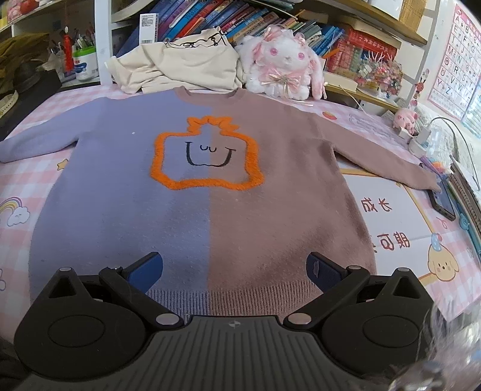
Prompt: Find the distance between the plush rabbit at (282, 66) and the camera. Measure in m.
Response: The distance between the lens and the plush rabbit at (282, 66) is 0.431 metres.

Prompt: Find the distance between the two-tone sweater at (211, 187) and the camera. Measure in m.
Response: The distance between the lens and the two-tone sweater at (211, 187) is 0.239 metres.

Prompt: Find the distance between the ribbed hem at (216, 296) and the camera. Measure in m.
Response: The distance between the lens and the ribbed hem at (216, 296) is 0.166 metres.

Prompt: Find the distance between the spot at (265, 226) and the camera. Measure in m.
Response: The distance between the lens and the spot at (265, 226) is 0.219 metres.

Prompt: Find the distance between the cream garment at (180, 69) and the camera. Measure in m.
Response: The distance between the lens and the cream garment at (180, 69) is 0.451 metres.

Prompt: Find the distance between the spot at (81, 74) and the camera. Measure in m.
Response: The distance between the lens and the spot at (81, 74) is 0.482 metres.

